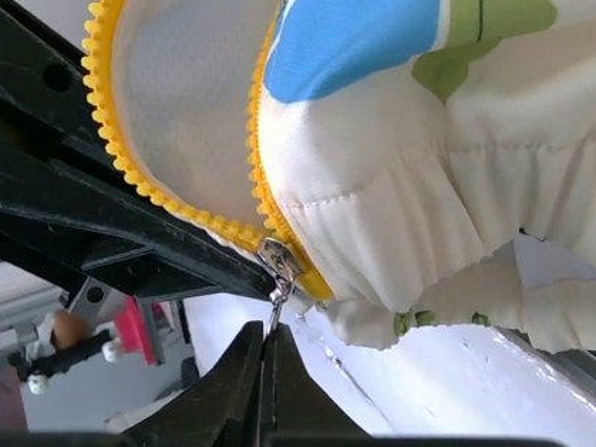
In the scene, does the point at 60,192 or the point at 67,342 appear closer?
the point at 60,192

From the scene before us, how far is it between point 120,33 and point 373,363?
293mm

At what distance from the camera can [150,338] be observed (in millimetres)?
1496

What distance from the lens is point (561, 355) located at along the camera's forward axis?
0.737 feet

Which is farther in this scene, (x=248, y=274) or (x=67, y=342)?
(x=67, y=342)

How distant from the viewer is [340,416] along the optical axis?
0.083 m

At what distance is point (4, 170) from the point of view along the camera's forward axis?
15.1 centimetres

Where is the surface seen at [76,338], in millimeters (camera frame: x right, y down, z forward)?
(-622, 321, 1530)

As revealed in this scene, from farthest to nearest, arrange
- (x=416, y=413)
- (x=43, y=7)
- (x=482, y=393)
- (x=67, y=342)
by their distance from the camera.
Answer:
(x=67, y=342) → (x=43, y=7) → (x=416, y=413) → (x=482, y=393)

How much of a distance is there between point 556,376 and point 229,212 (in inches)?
6.33

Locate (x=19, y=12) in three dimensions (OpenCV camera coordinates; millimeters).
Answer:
(-83, -63, 168)

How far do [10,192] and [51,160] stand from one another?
0.046ft

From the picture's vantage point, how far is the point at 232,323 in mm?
687

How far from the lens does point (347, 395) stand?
425mm

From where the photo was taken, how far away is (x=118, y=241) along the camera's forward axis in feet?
0.576

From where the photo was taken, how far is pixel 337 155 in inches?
4.41
